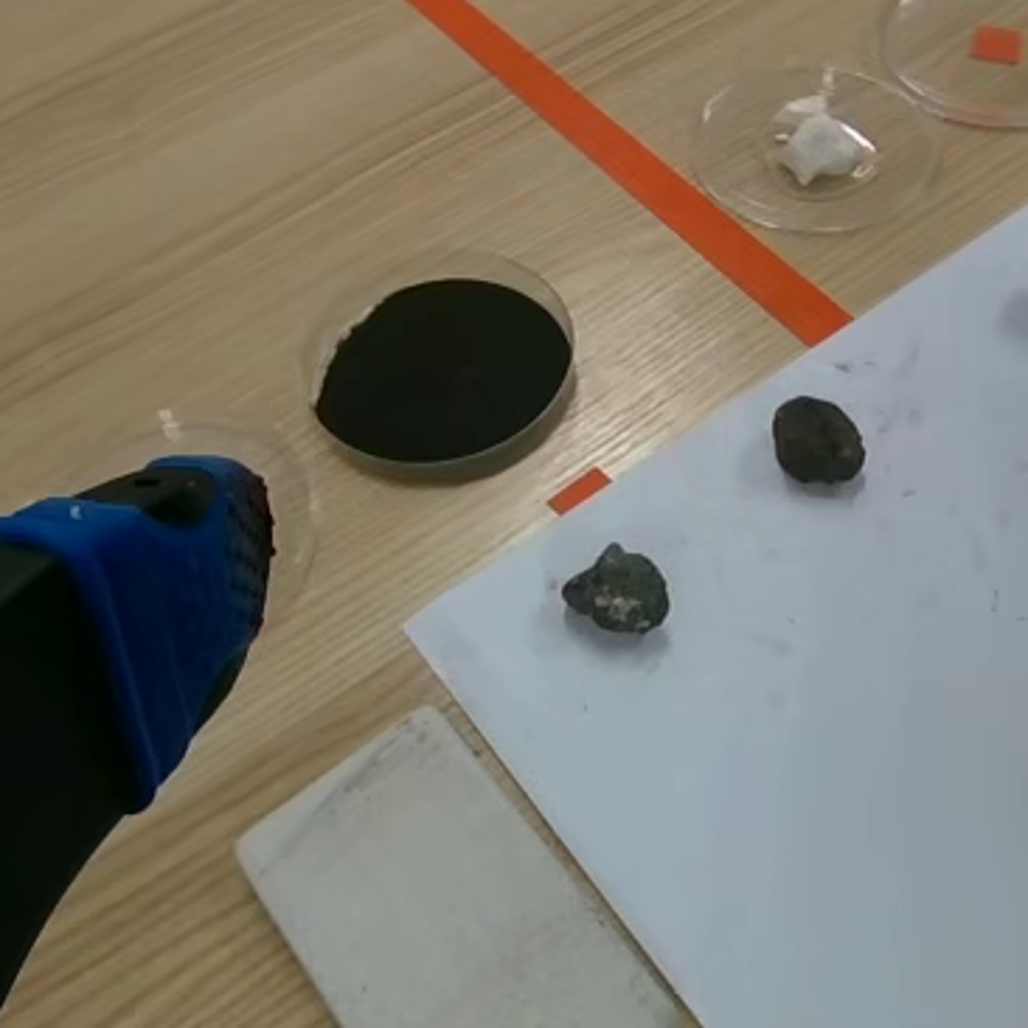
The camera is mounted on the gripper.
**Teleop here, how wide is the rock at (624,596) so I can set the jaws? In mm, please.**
About 24 mm, judging by the image.

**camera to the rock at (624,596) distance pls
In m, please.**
It's 0.300 m away.

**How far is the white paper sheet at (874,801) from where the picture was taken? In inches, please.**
Estimated at 11.0 in.

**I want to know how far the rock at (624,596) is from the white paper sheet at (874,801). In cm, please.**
I'd say 8.3 cm.

